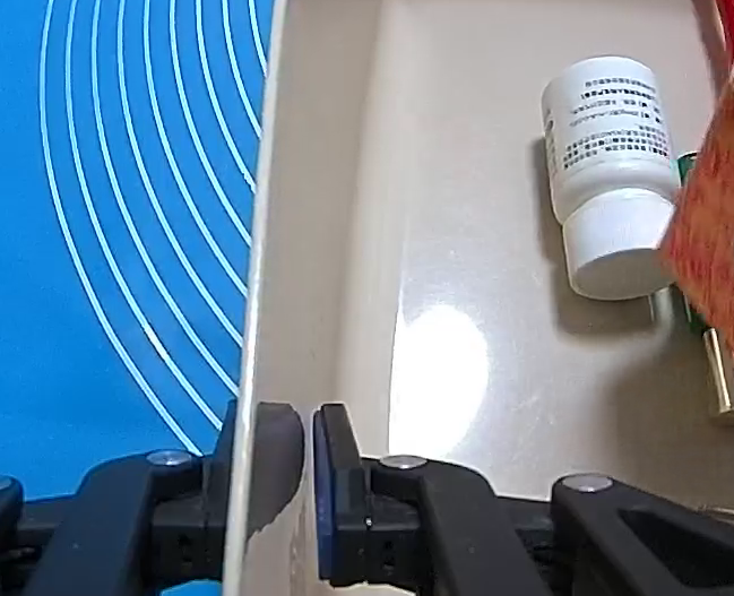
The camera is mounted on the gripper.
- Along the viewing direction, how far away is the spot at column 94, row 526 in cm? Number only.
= 8.2
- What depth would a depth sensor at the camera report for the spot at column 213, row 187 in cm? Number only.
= 26.0
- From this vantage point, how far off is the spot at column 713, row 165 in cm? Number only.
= 15.7
